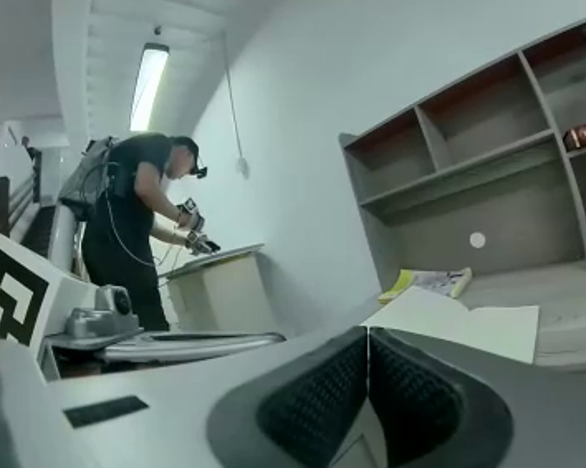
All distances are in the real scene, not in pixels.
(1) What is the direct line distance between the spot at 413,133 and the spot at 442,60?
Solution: ~0.27 m
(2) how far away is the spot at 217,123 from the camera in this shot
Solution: ~2.03 m
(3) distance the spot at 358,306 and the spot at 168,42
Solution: ~2.54 m
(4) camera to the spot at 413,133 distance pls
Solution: ~0.71 m
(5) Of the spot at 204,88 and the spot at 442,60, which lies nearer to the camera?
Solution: The spot at 442,60
